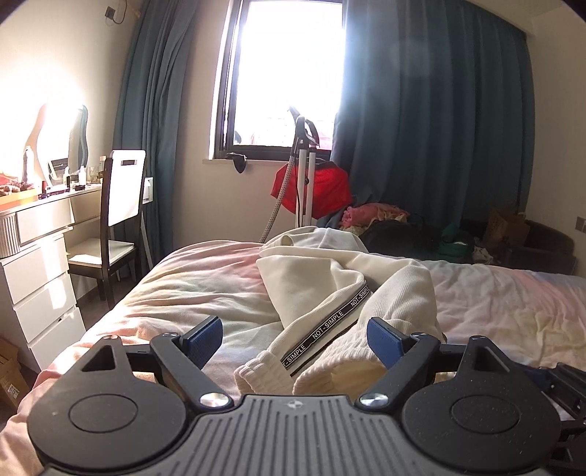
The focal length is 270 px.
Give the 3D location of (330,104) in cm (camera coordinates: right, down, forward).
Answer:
(23.8, -99.4, 163.7)

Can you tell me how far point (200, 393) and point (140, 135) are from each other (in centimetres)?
198.5

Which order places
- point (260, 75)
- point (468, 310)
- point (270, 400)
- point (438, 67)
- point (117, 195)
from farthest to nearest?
1. point (260, 75)
2. point (438, 67)
3. point (117, 195)
4. point (468, 310)
5. point (270, 400)

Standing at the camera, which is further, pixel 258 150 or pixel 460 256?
pixel 258 150

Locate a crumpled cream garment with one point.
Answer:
(322, 286)

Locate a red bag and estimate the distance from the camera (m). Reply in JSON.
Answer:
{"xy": [331, 188], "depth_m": 1.366}

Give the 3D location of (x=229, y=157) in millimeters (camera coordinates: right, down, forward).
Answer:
(-431, -630, 1707)

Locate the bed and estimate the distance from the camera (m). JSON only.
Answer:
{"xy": [176, 289], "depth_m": 0.472}

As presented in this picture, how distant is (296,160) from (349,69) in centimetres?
80.7

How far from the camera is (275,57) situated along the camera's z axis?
1.59 metres

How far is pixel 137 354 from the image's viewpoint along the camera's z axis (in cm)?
7.8

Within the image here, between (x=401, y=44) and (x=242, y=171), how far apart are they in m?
1.39

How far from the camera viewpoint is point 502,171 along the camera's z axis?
148.5cm

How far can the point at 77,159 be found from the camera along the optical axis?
1.19 meters

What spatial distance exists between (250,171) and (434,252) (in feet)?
3.97

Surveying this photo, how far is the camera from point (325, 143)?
65.46 inches

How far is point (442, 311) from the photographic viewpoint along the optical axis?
1.546 ft

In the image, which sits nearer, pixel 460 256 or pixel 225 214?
pixel 460 256

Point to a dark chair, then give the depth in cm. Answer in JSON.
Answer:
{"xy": [117, 220], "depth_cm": 113.4}

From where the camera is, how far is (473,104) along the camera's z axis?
1.35 metres

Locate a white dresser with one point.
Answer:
(37, 264)

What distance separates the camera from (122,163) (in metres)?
1.07
